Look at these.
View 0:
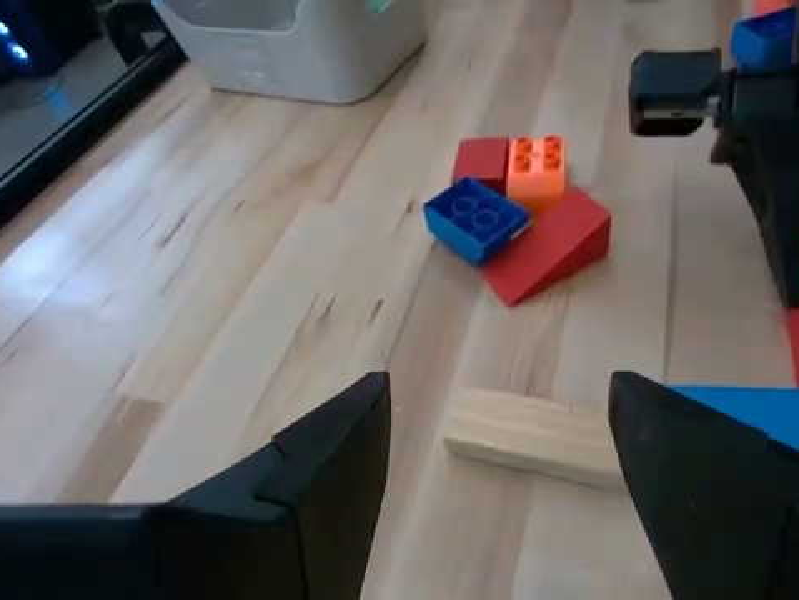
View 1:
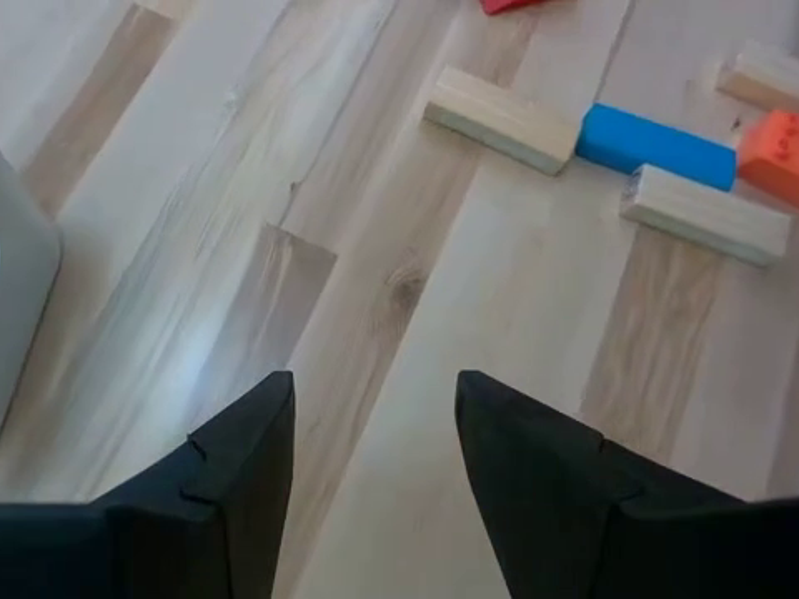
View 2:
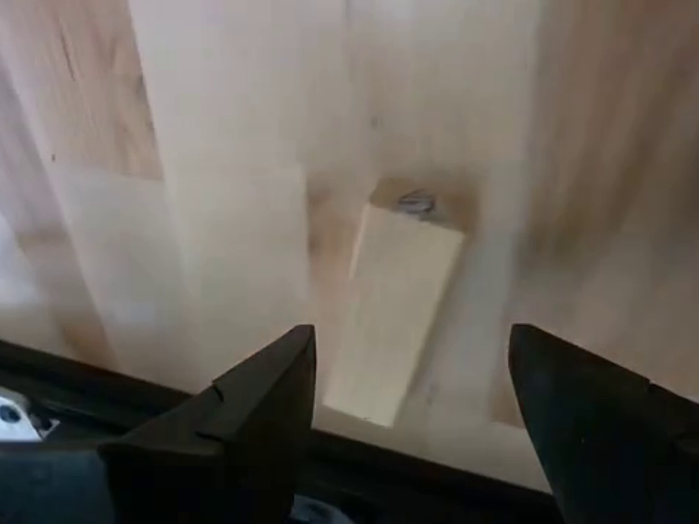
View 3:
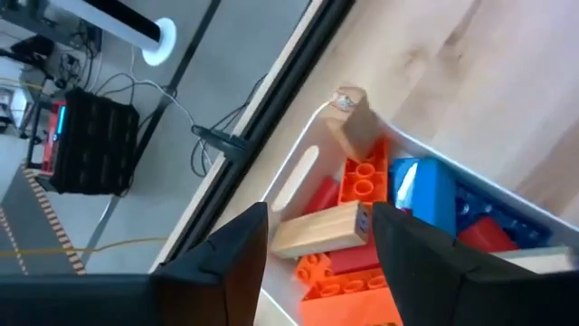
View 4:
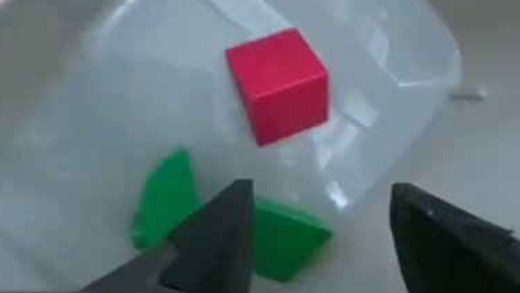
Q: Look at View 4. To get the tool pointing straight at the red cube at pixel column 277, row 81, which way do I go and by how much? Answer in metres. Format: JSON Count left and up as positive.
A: {"left_m": 0.013, "up_m": 0.014}
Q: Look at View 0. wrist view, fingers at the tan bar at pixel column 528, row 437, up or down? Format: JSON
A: {"result": "down"}
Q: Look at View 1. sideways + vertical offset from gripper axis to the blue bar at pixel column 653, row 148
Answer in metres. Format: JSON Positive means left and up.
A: {"left_m": -0.153, "up_m": 0.037}
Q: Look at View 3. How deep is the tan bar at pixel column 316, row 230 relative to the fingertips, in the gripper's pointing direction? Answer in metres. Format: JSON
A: {"result_m": 0.076}
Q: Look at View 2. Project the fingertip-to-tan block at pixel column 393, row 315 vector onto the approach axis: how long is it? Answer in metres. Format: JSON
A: {"result_m": 0.018}
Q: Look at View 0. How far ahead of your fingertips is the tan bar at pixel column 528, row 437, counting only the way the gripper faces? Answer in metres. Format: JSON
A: {"result_m": 0.076}
